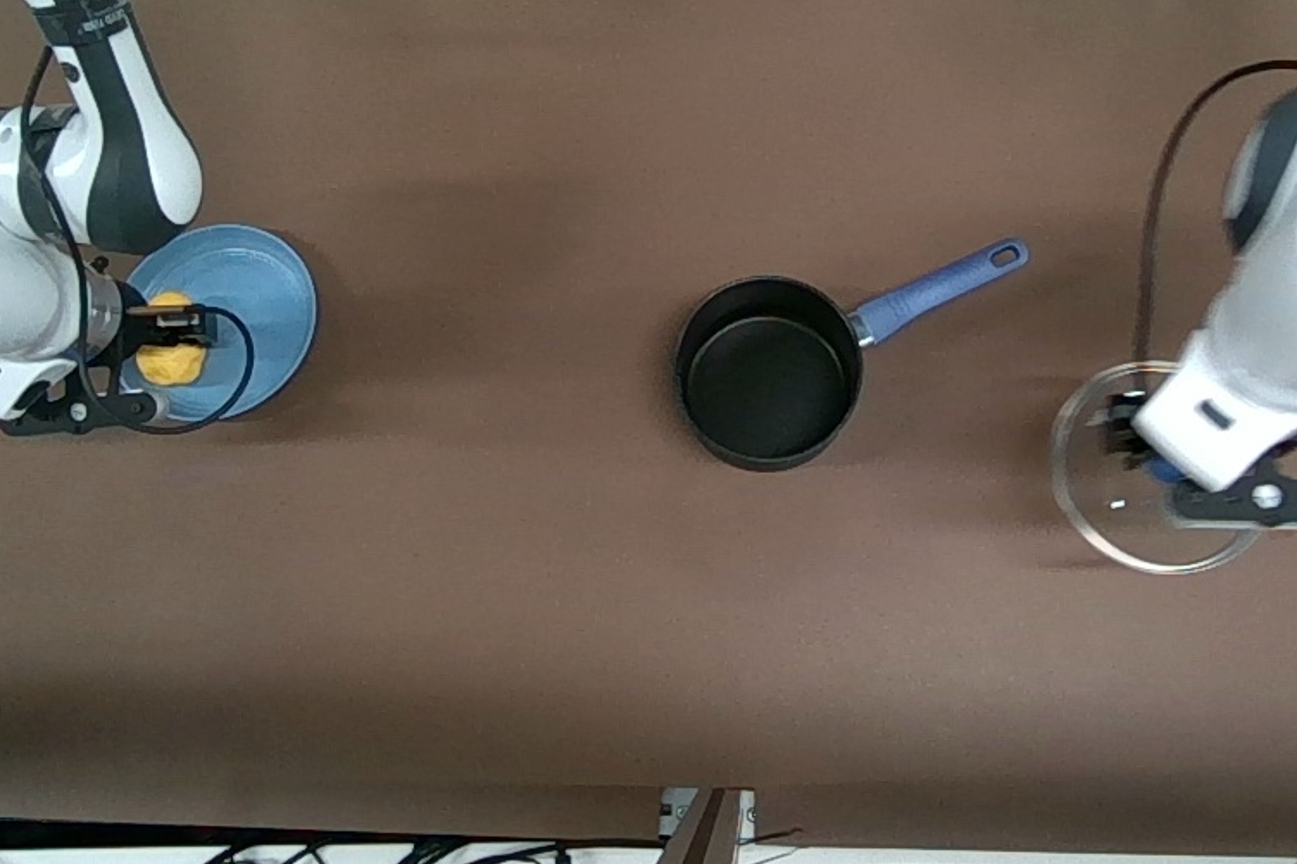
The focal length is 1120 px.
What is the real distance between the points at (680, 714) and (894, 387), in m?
0.358
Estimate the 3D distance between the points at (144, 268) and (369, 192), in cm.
22.5
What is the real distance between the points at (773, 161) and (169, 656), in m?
0.728
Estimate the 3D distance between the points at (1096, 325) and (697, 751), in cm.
54.8
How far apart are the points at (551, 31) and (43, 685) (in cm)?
78.4
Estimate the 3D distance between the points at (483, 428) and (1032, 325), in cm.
54.1
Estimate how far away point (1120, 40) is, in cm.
120.1
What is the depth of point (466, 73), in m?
1.192
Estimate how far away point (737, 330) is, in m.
1.097
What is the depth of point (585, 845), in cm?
95.3
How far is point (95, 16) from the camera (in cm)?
71.3
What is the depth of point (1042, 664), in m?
1.001
